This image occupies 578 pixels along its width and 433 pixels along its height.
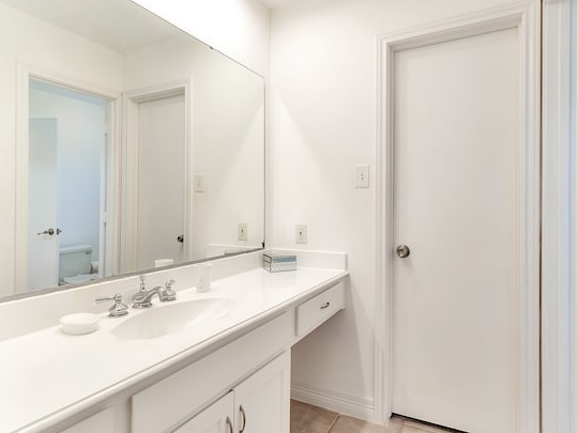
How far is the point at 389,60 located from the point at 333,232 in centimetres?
95

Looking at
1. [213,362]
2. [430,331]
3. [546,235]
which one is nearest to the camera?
[213,362]

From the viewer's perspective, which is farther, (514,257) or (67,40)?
(514,257)

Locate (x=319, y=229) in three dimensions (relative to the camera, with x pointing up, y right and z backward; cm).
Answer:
(-7, 17, -194)

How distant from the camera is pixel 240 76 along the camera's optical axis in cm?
189

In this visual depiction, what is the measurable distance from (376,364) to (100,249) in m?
1.40

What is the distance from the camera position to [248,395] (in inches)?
44.9

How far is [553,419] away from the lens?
4.63ft

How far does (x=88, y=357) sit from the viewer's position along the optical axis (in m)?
0.84

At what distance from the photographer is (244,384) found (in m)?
1.12

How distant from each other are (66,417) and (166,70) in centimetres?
130

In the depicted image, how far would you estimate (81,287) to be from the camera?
1142 millimetres

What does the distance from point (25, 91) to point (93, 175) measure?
31cm

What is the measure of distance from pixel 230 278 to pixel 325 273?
49 centimetres

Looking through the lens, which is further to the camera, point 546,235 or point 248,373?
point 546,235

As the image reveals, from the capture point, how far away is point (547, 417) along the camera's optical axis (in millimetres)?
1428

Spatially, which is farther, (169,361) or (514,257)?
(514,257)

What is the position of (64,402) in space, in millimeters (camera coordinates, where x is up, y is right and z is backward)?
(-338, -405, -654)

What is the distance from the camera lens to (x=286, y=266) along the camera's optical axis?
1.88 metres

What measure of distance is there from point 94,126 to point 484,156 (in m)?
1.65

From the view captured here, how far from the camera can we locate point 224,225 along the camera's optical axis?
181 cm

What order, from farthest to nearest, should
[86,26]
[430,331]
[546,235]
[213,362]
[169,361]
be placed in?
[430,331] > [546,235] > [86,26] > [213,362] > [169,361]

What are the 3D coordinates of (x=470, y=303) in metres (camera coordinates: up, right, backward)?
(-0.42, 0.89, -1.66)
